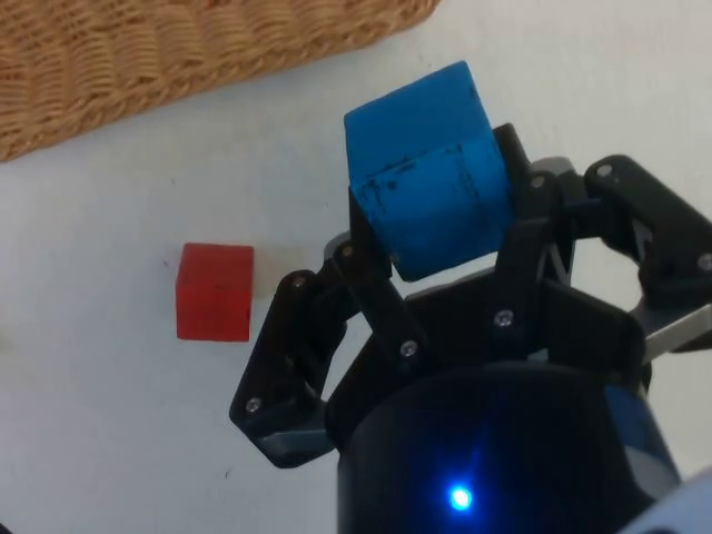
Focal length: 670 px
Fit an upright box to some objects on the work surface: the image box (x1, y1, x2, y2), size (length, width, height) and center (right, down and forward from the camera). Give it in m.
- red cube: [176, 244, 254, 342], [0.048, 0.047, 0.050], [-0.096, 0.015, 0.471] m

